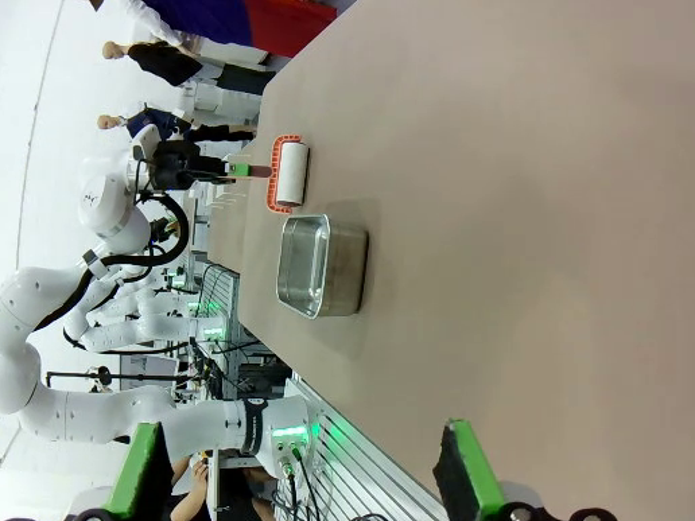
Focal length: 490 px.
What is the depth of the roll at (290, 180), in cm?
83.5
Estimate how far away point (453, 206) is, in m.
0.427
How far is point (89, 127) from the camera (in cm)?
362.1
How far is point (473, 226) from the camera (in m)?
0.401
